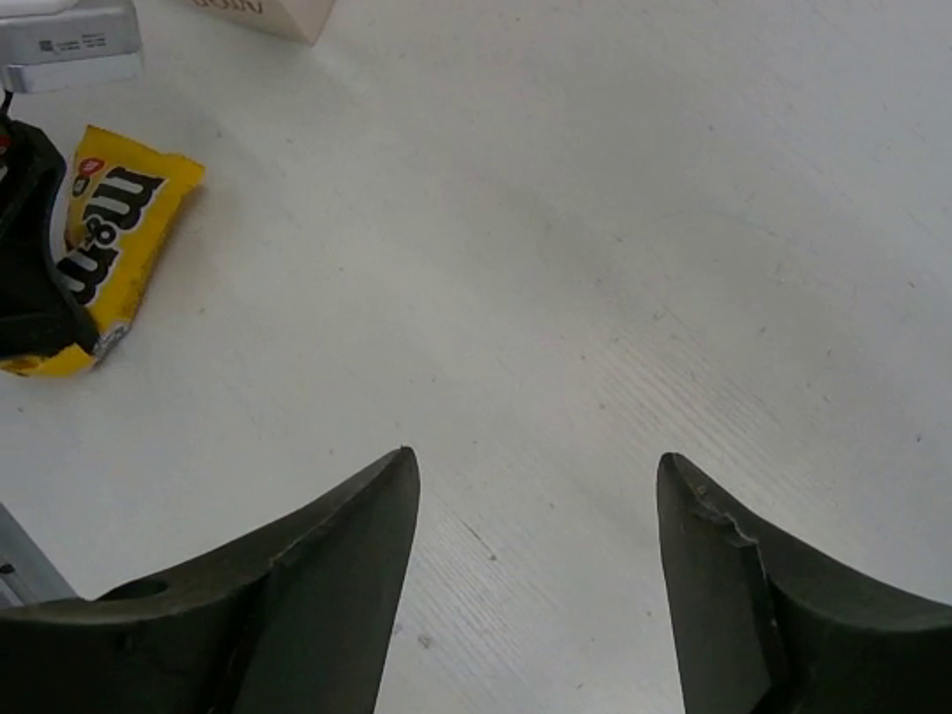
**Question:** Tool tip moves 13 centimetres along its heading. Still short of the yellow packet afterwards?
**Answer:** yes

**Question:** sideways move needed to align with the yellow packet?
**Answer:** Laterally, the yellow packet lies away from the gripper tips by 19.6 centimetres left.

